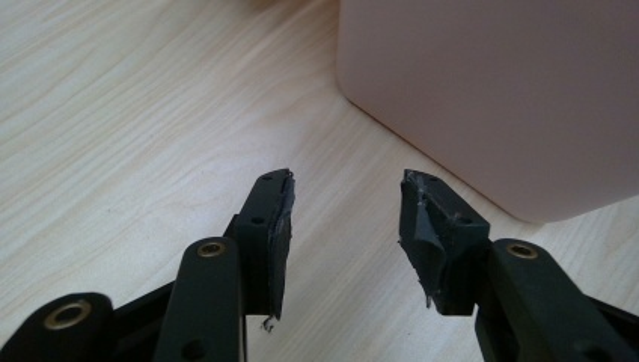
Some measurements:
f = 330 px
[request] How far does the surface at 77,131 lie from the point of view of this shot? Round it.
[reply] Approx. 0.19 metres
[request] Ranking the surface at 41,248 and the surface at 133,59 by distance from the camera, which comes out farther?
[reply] The surface at 133,59
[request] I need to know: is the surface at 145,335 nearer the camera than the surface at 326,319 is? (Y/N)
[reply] Y
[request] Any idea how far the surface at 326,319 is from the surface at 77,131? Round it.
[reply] Approx. 0.18 metres
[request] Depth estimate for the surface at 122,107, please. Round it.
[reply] Approx. 0.20 metres
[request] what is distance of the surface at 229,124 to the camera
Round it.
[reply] Approx. 0.19 metres
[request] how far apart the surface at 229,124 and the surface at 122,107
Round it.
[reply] Approx. 0.07 metres
